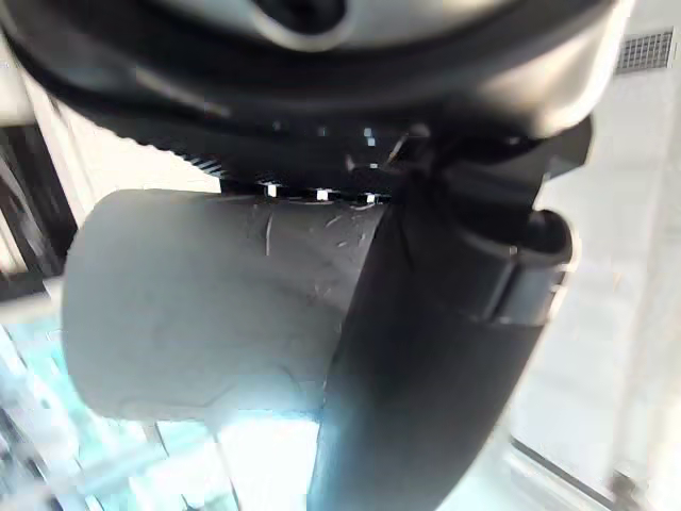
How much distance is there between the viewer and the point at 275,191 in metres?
0.102

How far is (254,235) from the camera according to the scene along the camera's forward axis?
98 millimetres

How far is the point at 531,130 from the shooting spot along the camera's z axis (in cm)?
5.7

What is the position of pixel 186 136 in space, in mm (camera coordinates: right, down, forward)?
(-38, -30, 73)

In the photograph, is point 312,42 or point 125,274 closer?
point 312,42

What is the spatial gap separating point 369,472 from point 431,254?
5.8 centimetres

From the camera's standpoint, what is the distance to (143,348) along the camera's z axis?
89 millimetres

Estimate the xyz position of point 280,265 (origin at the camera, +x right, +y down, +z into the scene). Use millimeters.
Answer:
(-22, -1, 94)

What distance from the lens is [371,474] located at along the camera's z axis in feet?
0.268

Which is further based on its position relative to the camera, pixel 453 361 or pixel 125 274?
pixel 125 274

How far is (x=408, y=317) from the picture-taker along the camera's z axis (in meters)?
0.067

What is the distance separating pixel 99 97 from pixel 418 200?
0.069m

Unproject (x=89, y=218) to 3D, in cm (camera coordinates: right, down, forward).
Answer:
(-7.7, -1.4, 9.4)

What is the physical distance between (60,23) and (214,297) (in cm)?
6.4

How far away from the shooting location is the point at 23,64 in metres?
0.065

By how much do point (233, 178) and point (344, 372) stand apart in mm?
64

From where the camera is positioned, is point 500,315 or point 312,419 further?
point 312,419

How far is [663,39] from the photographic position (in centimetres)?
94.5

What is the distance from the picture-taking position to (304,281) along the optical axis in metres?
0.093

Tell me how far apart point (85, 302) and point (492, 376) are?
0.348 ft

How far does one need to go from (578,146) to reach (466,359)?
46 millimetres
